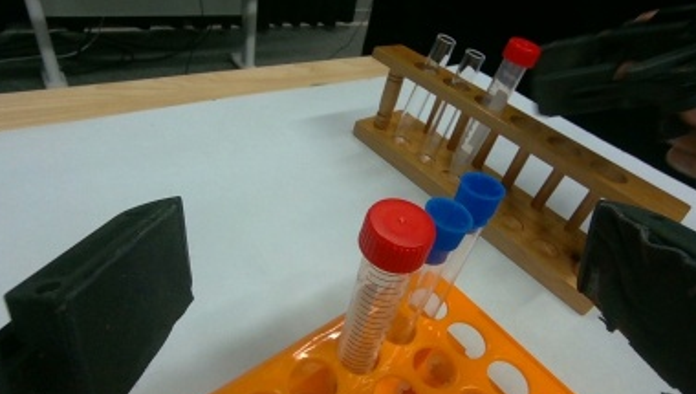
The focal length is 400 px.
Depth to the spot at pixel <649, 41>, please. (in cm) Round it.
24
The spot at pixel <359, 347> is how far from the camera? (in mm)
141
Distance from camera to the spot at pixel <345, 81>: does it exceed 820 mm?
no
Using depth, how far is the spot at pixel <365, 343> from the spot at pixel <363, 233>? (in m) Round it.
0.05
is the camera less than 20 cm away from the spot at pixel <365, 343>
yes
